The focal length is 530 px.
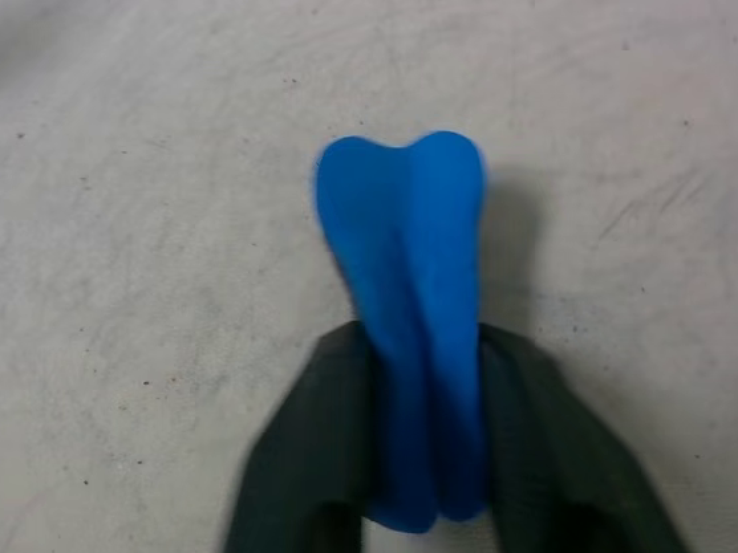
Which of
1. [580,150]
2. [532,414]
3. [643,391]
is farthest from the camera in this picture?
[580,150]

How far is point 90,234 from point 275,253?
0.06 meters

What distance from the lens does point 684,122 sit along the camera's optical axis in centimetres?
11.8

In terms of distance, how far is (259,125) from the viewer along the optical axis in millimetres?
145

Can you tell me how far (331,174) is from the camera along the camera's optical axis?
0.327 feet

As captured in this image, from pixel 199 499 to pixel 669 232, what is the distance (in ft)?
0.37

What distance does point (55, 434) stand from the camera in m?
0.12

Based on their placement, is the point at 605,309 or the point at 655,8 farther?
the point at 655,8

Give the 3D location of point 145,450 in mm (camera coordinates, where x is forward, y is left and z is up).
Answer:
(114, 49, -39)

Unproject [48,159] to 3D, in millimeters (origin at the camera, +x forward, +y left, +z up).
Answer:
(155, 97, 35)

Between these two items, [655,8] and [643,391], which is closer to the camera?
[643,391]

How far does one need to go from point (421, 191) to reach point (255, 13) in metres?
0.10

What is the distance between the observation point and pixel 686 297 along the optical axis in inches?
4.03

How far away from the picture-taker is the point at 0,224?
0.15 m

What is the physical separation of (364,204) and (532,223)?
4.0 cm

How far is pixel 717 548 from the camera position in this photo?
0.09 metres

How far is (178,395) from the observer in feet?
0.38

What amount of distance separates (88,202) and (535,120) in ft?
0.40

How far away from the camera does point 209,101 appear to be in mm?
152

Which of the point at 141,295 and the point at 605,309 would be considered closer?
the point at 605,309

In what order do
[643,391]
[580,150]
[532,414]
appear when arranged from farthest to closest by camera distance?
[580,150]
[643,391]
[532,414]

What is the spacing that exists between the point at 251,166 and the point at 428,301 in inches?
2.88

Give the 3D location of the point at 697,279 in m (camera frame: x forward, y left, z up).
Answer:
(0.103, -0.065, -0.001)
